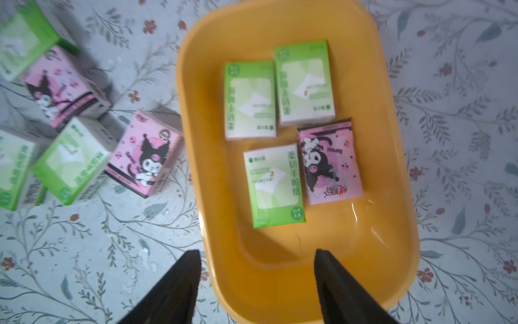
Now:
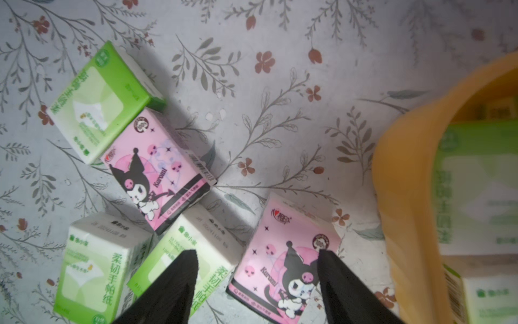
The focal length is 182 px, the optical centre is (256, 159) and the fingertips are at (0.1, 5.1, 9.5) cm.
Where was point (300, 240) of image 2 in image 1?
[151, 133]
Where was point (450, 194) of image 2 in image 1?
[234, 101]
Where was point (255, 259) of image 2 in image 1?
[123, 146]
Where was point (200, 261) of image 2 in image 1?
[85, 148]
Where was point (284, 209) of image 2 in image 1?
[144, 114]
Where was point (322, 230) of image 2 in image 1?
[166, 127]
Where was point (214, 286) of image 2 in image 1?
[94, 166]
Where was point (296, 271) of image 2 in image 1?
[148, 153]
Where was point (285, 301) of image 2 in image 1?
[140, 174]
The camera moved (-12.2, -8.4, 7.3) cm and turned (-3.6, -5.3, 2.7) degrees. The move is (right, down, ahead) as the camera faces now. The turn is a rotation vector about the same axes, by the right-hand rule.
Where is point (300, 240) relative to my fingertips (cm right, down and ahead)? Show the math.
Match in image 1: (151, 133)
Lens distortion: small
Corrected for the turn = (151, 133) rotated by (3.6, 5.3, -2.7) degrees = (170, 127)
Parallax in x = 170 − 300 = -130 px
Pixels from centre = 170 − 256 = -86 px
Depth = (focal length × move right − pixels from centre × move ahead) ÷ parallax = (182 × (-12.2) − (-86) × 7.3) ÷ (-130) = (-2220.4 − (-627.8)) ÷ (-130) = -1592.6 ÷ (-130) = 12.3 cm
Right of the camera ≈ 2.9 cm
Down from the camera ≈ 5.1 cm
Offset = (right, down, depth) − fingertips = (2.9, 5.1, 12.3) − (0.1, 5.1, 9.5) = (2.8, 0.0, 2.8) cm
Between the fingers? no
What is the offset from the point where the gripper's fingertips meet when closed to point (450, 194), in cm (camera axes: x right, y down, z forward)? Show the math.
Match in image 1: (234, 101)
Lens distortion: small
Corrected for the turn = (234, 101) rotated by (3.6, 5.3, -2.7) degrees = (248, 89)
Parallax in x = 248 − 450 = -202 px
Pixels from centre = 248 − 256 = -8 px
Depth = (focal length × move right − pixels from centre × move ahead) ÷ parallax = (182 × (-12.2) − (-8) × 7.3) ÷ (-202) = (-2220.4 − (-58.4)) ÷ (-202) = -2162 ÷ (-202) = 10.7 cm
Right of the camera = (x − centre x) × depth ÷ focal length = (450 − 256) × 10.7 ÷ 182 = 11.4 cm
Down from the camera = (y − centre y) × depth ÷ focal length = (194 − 159) × 10.7 ÷ 182 = 2.1 cm
Offset = (right, down, depth) − fingertips = (11.4, 2.1, 10.7) − (0.1, 5.1, 9.5) = (11.3, -3.0, 1.2) cm
Between the fingers? no
